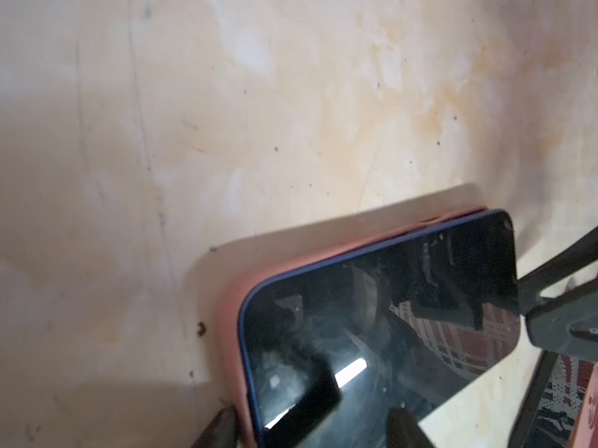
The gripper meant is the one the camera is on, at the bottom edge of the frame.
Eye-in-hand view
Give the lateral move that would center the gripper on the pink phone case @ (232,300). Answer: 22 mm left
